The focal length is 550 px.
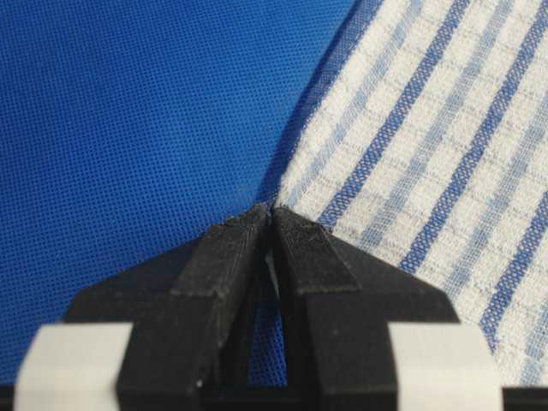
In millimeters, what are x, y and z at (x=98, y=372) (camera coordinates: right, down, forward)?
(-24, 24, 77)

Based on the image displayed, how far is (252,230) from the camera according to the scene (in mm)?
142

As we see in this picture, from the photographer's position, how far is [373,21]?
0.189 m

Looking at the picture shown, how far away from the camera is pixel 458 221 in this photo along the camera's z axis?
0.176 m

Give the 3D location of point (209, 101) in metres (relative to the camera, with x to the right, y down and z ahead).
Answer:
(-0.018, -0.032, 0.174)

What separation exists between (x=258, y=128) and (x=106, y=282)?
3.42 inches

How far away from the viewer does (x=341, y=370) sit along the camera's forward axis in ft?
0.263

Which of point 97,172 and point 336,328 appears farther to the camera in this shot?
point 97,172

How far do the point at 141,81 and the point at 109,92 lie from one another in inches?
0.44

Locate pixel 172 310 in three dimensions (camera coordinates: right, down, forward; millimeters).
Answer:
(-15, 18, 91)

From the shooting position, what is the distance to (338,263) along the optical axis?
0.361 ft

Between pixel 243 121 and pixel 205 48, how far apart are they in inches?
1.12

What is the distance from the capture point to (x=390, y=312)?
89 millimetres

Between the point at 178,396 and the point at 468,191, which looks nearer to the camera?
the point at 178,396

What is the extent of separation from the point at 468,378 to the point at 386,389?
12 millimetres

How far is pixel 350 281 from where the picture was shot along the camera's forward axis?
0.327ft

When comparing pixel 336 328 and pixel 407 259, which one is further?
pixel 407 259

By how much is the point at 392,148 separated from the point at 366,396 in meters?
0.115

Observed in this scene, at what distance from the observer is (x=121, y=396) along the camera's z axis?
0.079m

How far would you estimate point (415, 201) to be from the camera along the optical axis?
6.96 inches

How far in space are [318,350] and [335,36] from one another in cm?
12.7
